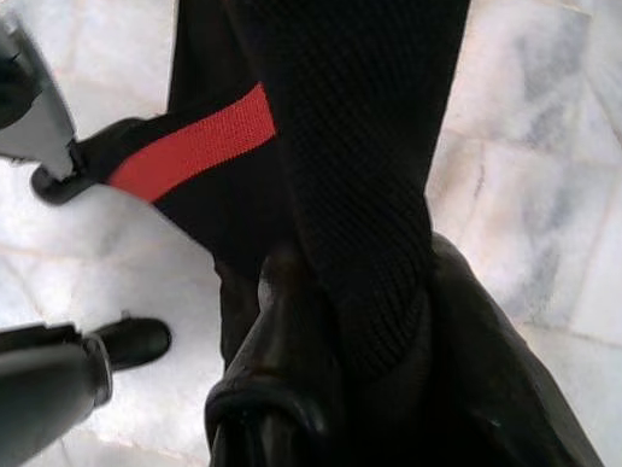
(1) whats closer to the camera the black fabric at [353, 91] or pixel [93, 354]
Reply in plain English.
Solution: Between the black fabric at [353, 91] and pixel [93, 354], the lens is nearest to the black fabric at [353, 91].
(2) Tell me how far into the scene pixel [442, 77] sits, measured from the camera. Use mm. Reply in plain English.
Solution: The camera sees pixel [442, 77] at a depth of 62 mm.
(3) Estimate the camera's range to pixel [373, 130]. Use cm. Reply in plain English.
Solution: The distance from the camera to pixel [373, 130] is 5.9 cm.
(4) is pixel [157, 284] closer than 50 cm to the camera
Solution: nope
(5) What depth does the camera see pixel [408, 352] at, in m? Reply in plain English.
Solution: In camera coordinates, pixel [408, 352] has a depth of 0.062 m.
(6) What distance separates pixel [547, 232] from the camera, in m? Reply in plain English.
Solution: The camera sees pixel [547, 232] at a depth of 0.813 m.
